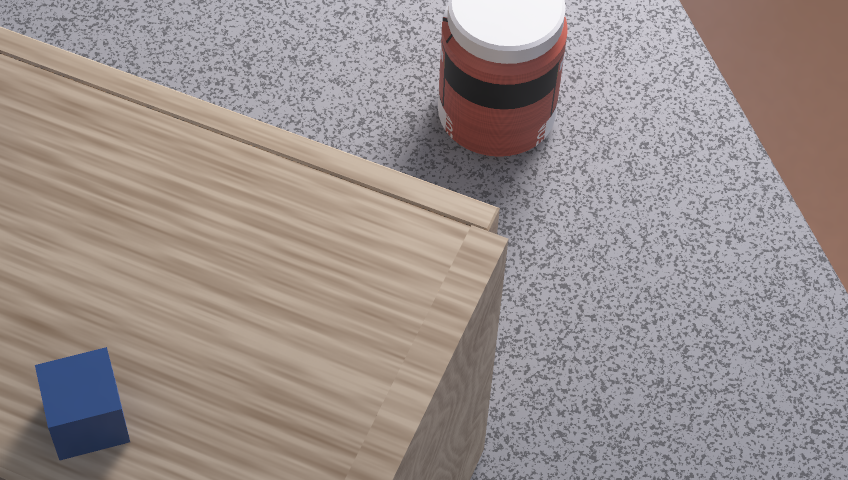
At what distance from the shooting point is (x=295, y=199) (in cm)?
77.9

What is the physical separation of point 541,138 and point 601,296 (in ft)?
0.360

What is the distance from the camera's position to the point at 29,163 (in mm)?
787

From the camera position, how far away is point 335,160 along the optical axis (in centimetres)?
79.1

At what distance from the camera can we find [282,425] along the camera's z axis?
718 mm

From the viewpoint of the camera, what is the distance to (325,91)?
1076 millimetres

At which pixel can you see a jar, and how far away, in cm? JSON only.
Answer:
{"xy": [501, 72], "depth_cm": 97.9}

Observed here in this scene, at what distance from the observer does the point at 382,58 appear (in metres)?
1.091

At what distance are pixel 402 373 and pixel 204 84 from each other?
0.397 m

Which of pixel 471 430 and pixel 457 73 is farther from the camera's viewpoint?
pixel 457 73

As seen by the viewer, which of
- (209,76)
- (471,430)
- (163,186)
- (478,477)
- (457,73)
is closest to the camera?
(163,186)

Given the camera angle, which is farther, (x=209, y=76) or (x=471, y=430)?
(x=209, y=76)

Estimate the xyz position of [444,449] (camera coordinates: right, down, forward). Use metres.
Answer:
(0.010, 0.097, 0.809)

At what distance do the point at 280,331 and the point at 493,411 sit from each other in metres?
0.243

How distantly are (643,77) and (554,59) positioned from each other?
0.387 feet

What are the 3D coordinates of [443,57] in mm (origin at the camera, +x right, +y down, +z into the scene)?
(11, -105, 1008)

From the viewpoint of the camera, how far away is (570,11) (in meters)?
1.115

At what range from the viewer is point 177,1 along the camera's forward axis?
1.112m
